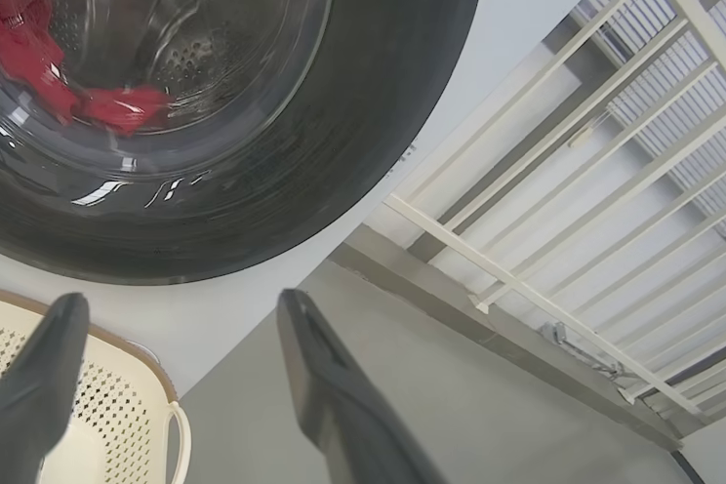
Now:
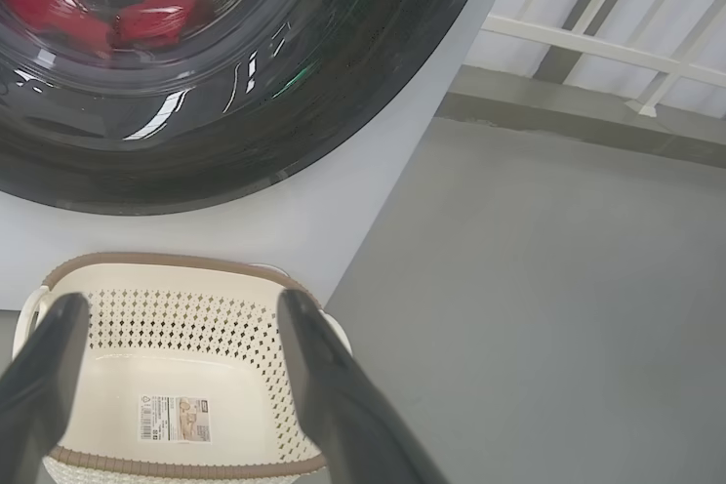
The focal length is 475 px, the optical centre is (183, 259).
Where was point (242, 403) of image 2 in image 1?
[77, 469]
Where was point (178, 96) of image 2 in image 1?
[115, 184]
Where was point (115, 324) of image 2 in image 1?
out of view
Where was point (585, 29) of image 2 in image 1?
[454, 228]
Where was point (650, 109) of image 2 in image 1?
[484, 307]
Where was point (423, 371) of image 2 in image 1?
[247, 479]
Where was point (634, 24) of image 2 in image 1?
[490, 237]
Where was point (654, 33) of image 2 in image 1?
[502, 249]
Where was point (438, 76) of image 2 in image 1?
[322, 245]
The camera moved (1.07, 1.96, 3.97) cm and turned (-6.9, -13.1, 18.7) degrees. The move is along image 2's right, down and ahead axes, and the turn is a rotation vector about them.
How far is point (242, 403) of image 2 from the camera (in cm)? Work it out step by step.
Same point in image 1: (77, 469)
Lens distortion: small
Corrected for the turn = (77, 469) rotated by (6.9, 13.1, -18.7) degrees = (247, 407)
Disparity in x = 247 - 242 = 5 px, too small to triangulate
Depth ~ 53.6 cm
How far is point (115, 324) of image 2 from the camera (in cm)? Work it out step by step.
Same point in image 1: out of view, so can't triangulate
Depth ~ 51.9 cm
